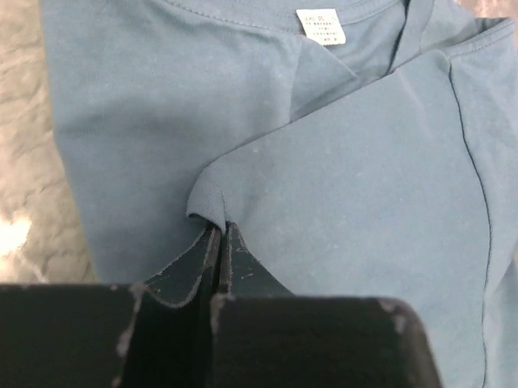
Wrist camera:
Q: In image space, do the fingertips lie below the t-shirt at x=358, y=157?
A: Yes.
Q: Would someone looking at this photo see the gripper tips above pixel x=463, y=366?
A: Yes.
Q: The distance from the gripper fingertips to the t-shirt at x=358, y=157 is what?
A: 3.4 inches.
